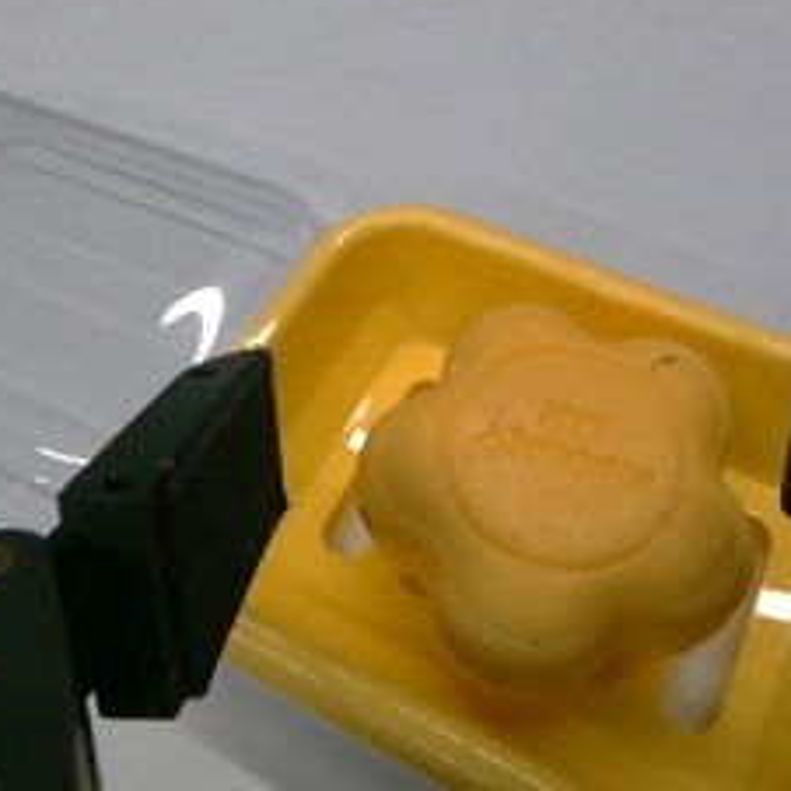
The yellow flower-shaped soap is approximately 5.8 centimetres in width.
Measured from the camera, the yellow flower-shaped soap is 11.3 centimetres away.
